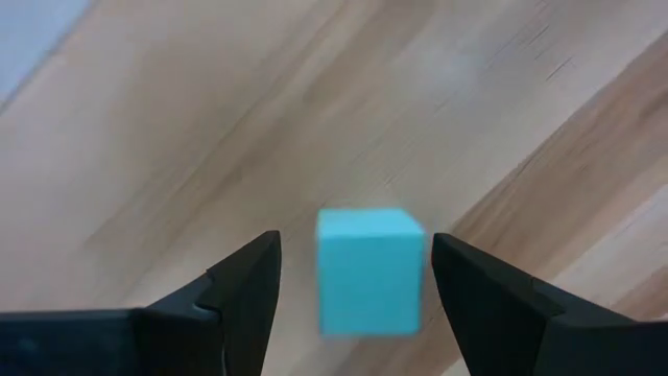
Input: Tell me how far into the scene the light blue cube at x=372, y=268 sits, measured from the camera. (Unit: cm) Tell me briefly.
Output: The light blue cube at x=372, y=268 sits 9.1 centimeters from the camera.
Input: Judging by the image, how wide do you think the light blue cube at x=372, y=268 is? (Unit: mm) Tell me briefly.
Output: The span of the light blue cube at x=372, y=268 from edge to edge is 29 millimeters.
